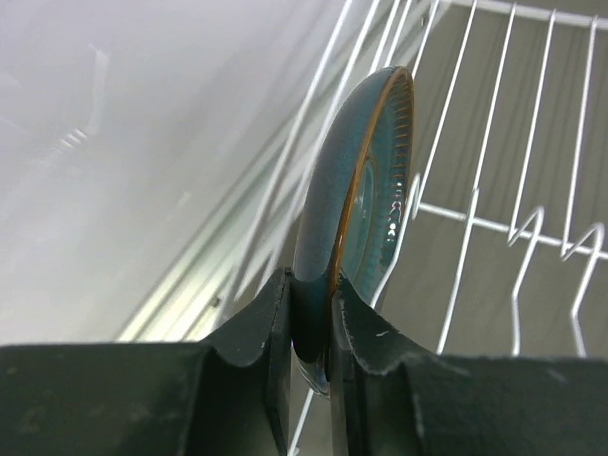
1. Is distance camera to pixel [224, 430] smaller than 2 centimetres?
no
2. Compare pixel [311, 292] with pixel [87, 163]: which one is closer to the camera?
pixel [311, 292]
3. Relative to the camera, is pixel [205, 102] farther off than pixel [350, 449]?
yes
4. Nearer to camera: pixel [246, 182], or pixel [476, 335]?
pixel [476, 335]
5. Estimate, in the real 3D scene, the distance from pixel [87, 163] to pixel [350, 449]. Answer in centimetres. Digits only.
17.5
